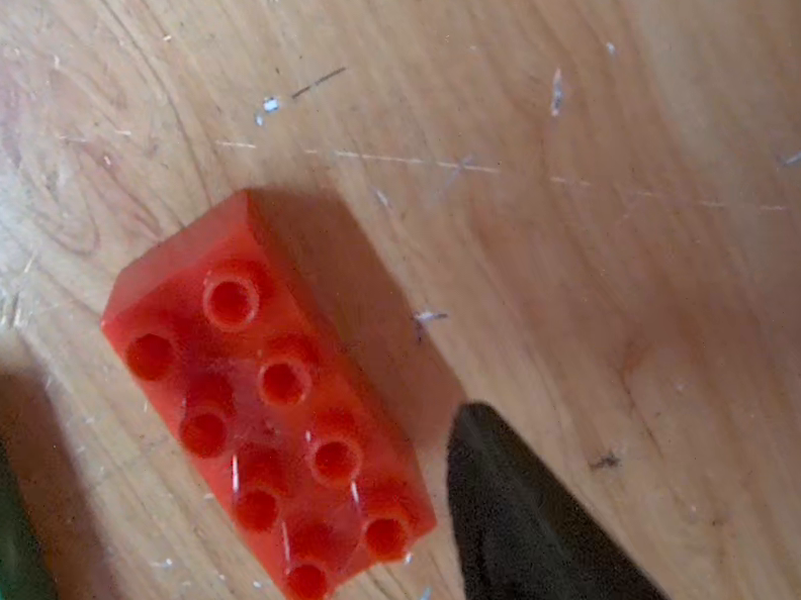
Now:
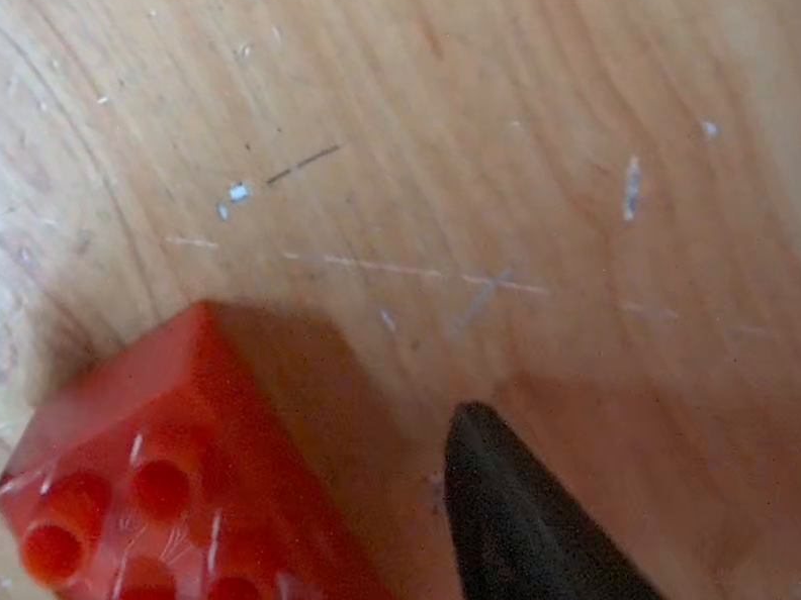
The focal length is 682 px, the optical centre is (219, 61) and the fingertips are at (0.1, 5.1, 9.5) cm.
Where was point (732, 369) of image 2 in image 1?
[629, 222]
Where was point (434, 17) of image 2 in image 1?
out of view
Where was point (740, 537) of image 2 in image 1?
[638, 349]
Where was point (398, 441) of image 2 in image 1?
[391, 289]
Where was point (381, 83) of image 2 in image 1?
[376, 20]
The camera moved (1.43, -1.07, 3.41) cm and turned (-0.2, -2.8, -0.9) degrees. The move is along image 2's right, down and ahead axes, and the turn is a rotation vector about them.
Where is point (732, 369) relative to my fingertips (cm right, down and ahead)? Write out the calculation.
In image 1: (629, 222)
Lens distortion: small
Corrected for the turn = (629, 222) rotated by (0.2, 2.8, 0.9) degrees = (673, 231)
Parallax in y = 231 − 369 = -138 px
Pixels from centre = 231 − 61 = 170 px
Depth = (focal length × move down − pixels from centre × move ahead) ÷ parallax = (682 × (-1.07) − 170 × 3.41) ÷ (-138) = (-729.74 − 579.7) ÷ (-138) = -1309.44 ÷ (-138) = 9.5 cm
Right of the camera ≈ 7.2 cm
Down from the camera ≈ 4.0 cm
Offset = (right, down, depth) − fingertips = (7.2, 4.0, 9.5) − (0.1, 5.1, 9.5) = (7.1, -1.1, 0.0) cm
Is that point where the fingertips would close? no
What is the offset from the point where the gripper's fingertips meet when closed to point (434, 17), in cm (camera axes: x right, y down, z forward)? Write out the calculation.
In image 1: out of view, so can't triangulate
Estimated depth ≈ 9.9 cm
Right of the camera = (x − centre x) × depth ÷ focal length = (434 − 219) × 9.9 ÷ 682 = 3.1 cm
Down from the camera = (y − centre y) × depth ÷ focal length = (17 − 61) × 9.9 ÷ 682 = -0.6 cm
Offset = (right, down, depth) − fingertips = (3.1, -0.6, 9.9) − (0.1, 5.1, 9.5) = (3.0, -5.7, 0.4) cm
Is that point where the fingertips would close? no
